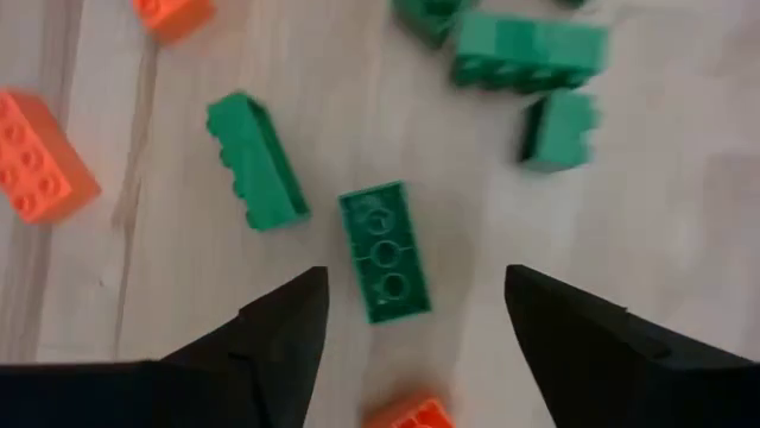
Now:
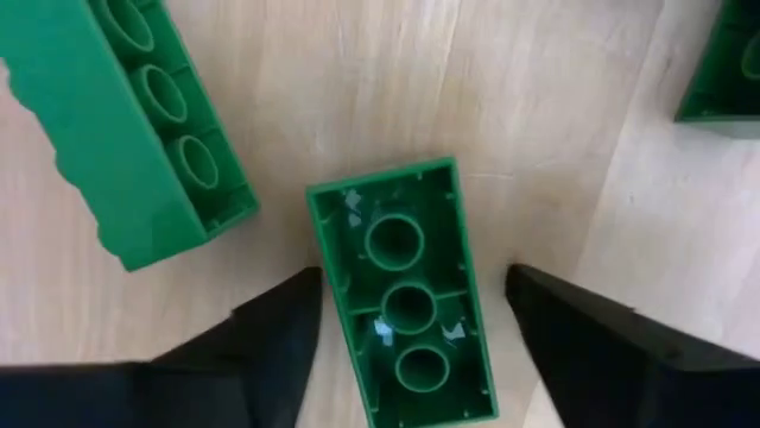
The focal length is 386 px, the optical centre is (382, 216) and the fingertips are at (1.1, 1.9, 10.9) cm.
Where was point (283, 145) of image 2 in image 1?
[326, 184]
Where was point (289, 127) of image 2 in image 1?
[329, 176]
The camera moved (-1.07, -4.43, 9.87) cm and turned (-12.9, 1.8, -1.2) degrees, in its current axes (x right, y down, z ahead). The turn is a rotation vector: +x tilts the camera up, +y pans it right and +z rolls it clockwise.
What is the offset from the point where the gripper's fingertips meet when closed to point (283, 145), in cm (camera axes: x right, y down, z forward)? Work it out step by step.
Match in image 1: (326, 184)
Lens distortion: small
Without the rotation = (326, 184) rotated by (12.9, -1.8, 1.2) degrees = (312, 91)
Shift in y = 91 - 145 = -54 px
Pixels from centre = 91 - 216 = -125 px
Depth = (focal length · move down - pixels from centre · move ahead) / shift = (386 · (-4.43) - (-125) · 9.87) / (-54) = (-1709.98 - (-1233.75)) / (-54) = -476.23 / (-54) = 8.8 cm
Right of the camera = (x - centre x) · depth / focal length = (283 - 382) · 8.8 / 386 = -2.3 cm
Down from the camera = (y - centre y) · depth / focal length = (145 - 216) · 8.8 / 386 = -1.6 cm
From the fingertips = (right, down, depth) - fingertips = (-2.3, -1.6, 8.8) - (1.1, 1.9, 10.9) = (-3.4, -3.5, -2.1) cm
Between the fingers? no
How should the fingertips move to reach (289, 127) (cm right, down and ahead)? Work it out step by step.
Match in image 1: (329, 176)
Lens distortion: small
Without the rotation = (329, 176) rotated by (12.9, -1.8, 1.2) degrees = (315, 83)
Shift in y = 83 - 127 = -44 px
Pixels from centre = 83 - 216 = -133 px
Depth = (focal length · move down - pixels from centre · move ahead) / shift = (386 · (-4.43) - (-133) · 9.87) / (-44) = (-1709.98 - (-1312.71)) / (-44) = -397.27 / (-44) = 9.0 cm
Right of the camera = (x - centre x) · depth / focal length = (289 - 382) · 9.0 / 386 = -2.2 cm
Down from the camera = (y - centre y) · depth / focal length = (127 - 216) · 9.0 / 386 = -2.1 cm
From the fingertips = (right, down, depth) - fingertips = (-2.2, -2.1, 9.0) - (1.1, 1.9, 10.9) = (-3.3, -4.0, -1.9) cm
Between the fingers? no
